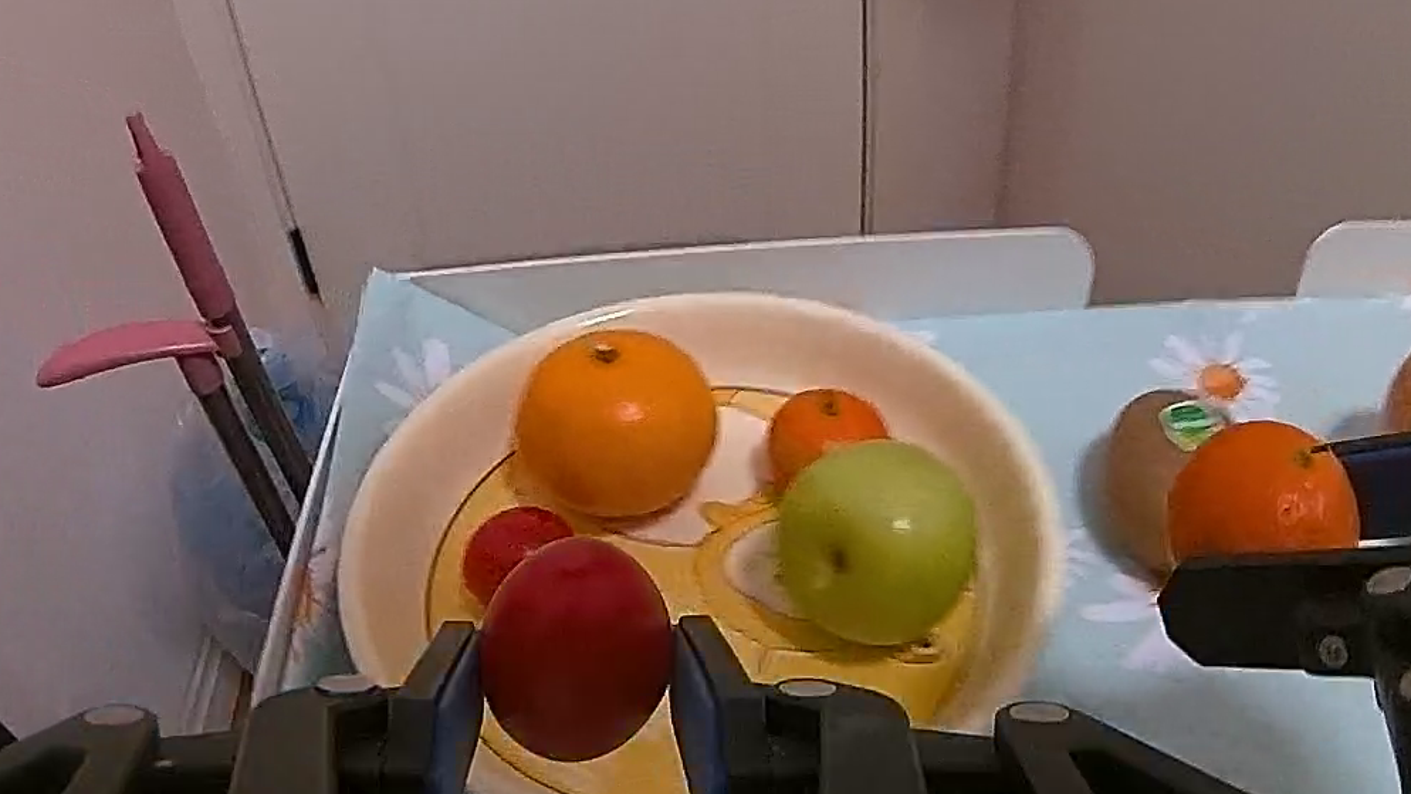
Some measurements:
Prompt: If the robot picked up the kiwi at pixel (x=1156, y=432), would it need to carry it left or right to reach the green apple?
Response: Left.

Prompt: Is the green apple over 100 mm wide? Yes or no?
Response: No.

